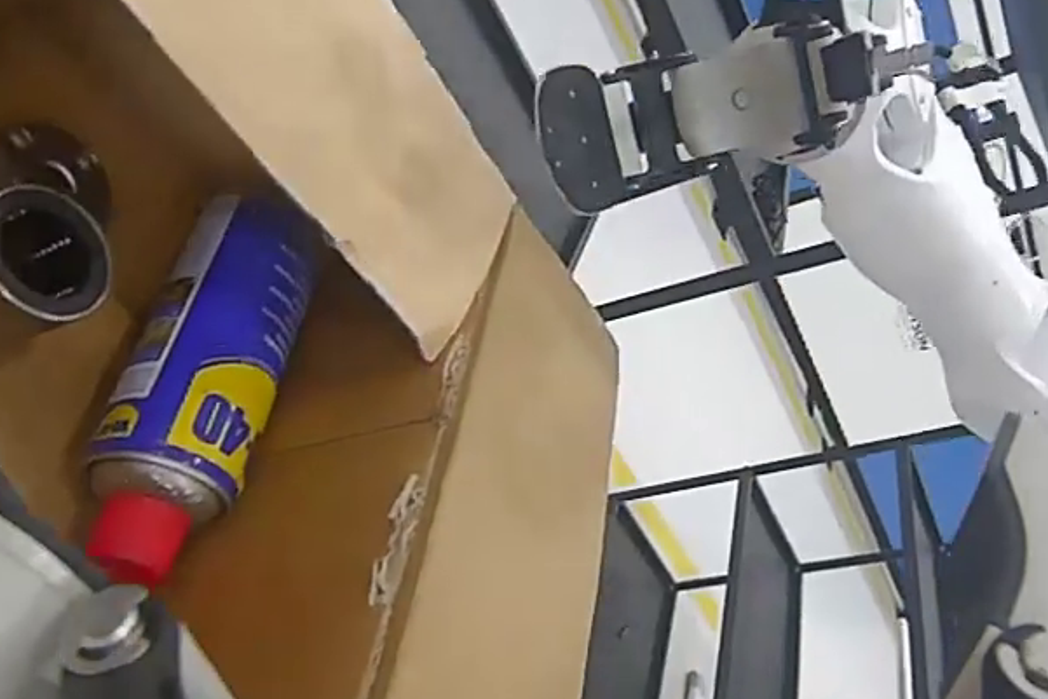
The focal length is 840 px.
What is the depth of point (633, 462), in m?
2.480
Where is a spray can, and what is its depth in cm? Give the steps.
Pixel: (190, 403)
Edges: (126, 364), (268, 418)
Span in the image = sqrt((268 - 126)**2 + (418 - 364)**2) = 152 px
Physical span ~ 6.1 cm
Distance = focal length * physical span / span in the image = 840 * 6.1 / 152 = 33.7 cm
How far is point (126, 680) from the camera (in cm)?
6.9
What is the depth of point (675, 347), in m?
2.913
